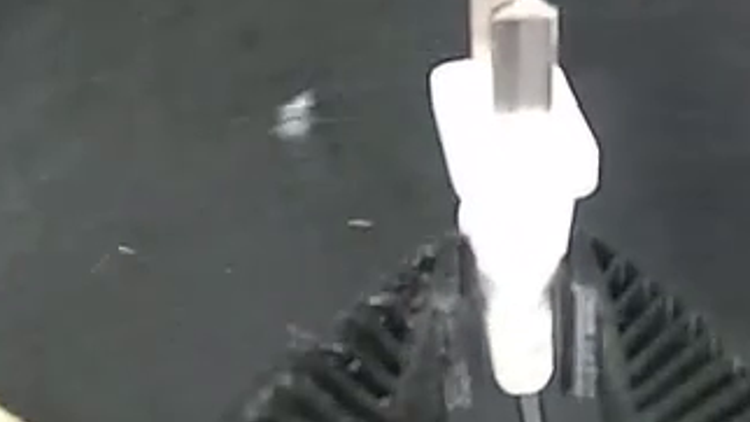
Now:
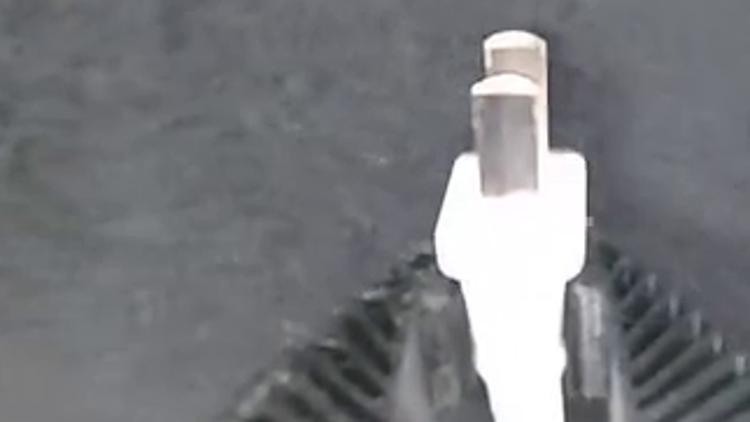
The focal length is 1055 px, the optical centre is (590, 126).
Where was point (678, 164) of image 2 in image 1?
out of view
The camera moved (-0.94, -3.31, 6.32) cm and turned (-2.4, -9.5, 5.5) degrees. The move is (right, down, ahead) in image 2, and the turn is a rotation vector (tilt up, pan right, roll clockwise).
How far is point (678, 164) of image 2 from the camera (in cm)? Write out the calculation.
Match in image 1: out of view, so can't triangulate
Depth by eye ~ 12.0 cm
